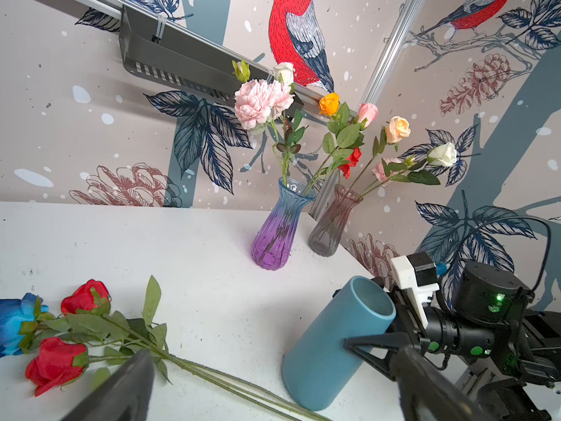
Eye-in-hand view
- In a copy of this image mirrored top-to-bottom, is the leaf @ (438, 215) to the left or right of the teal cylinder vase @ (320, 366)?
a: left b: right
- b
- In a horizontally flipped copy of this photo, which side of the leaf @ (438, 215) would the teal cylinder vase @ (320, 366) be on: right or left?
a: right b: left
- a
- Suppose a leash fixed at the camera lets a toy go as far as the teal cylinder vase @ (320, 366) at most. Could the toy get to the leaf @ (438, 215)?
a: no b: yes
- a
